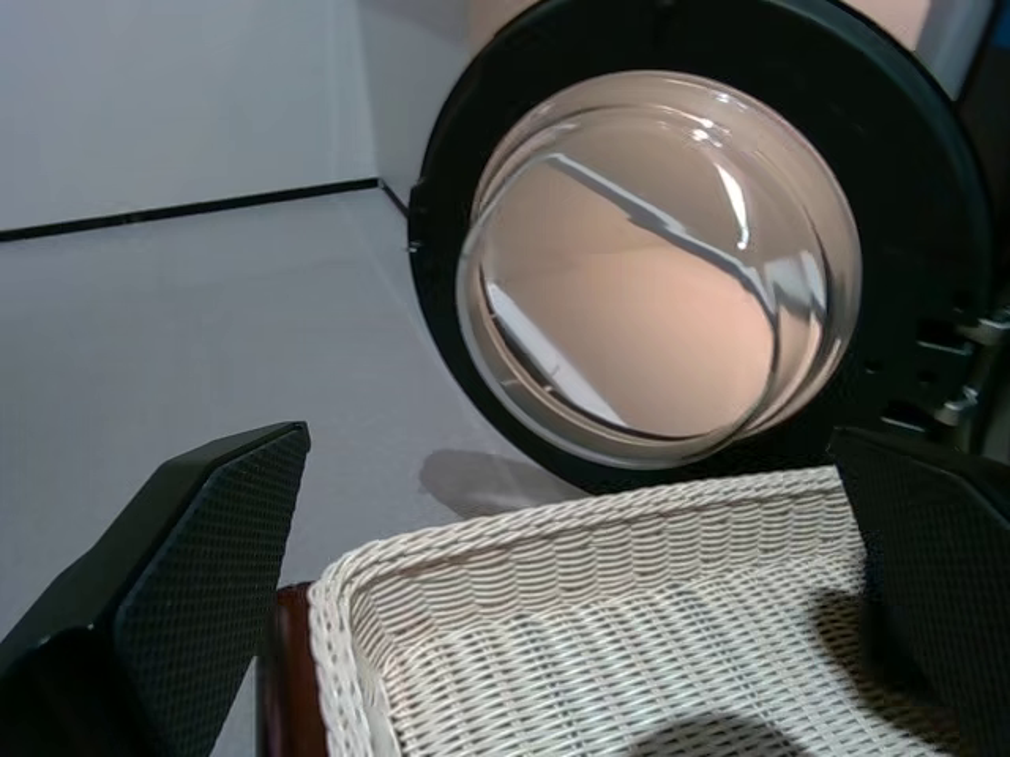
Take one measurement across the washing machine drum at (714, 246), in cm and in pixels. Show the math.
Actual span ≈ 39.6 cm
Opposite edges: (411, 246), (991, 246)
Apparent span = 991 − 411 = 580 px
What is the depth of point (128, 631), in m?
0.062
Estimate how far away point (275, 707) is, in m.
0.277
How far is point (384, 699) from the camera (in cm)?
28.9
